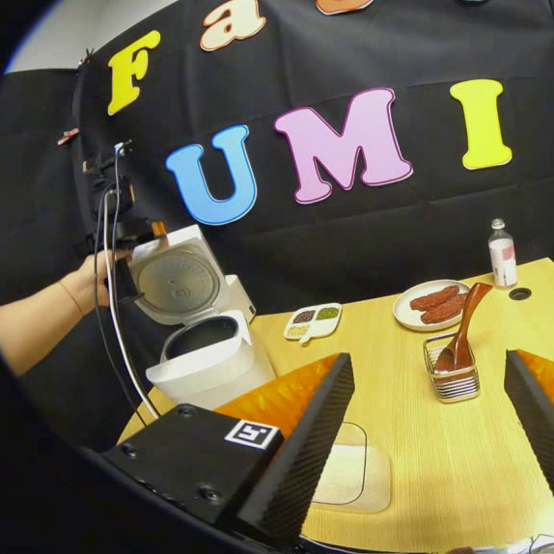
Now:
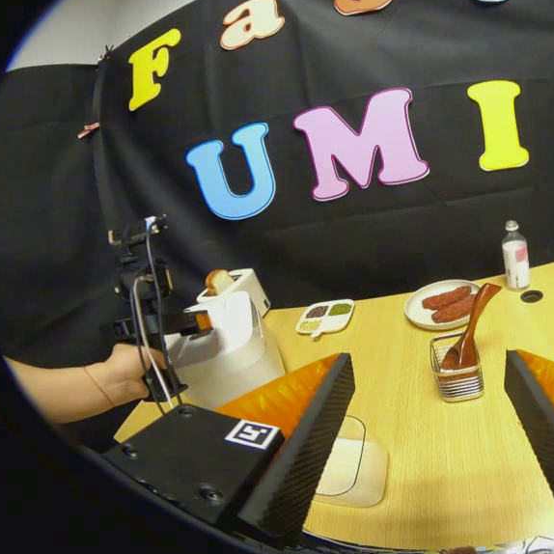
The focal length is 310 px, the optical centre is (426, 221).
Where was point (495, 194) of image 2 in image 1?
[479, 193]
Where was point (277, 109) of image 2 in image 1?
[258, 111]
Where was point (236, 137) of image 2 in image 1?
[217, 140]
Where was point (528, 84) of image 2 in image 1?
[510, 82]
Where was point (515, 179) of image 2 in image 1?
[499, 177]
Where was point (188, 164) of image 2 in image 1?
[168, 169]
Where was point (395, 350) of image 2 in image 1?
[386, 353]
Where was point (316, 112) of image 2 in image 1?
[297, 113]
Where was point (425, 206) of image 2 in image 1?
[409, 206]
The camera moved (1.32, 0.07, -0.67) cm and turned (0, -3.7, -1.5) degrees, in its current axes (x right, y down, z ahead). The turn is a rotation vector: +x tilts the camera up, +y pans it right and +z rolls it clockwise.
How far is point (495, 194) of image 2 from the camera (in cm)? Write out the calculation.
Match in image 1: (479, 193)
Lens distortion: small
With the camera's turn undone = (479, 193) rotated by (0, 3.7, 1.5) degrees = (501, 194)
Shift in x = 501 - 495 = 6 px, too small to triangulate
Estimated depth ≈ 91.1 cm
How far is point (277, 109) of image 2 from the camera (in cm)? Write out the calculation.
Match in image 1: (258, 111)
Lens distortion: too large to triangulate
Estimated depth ≈ 79.4 cm
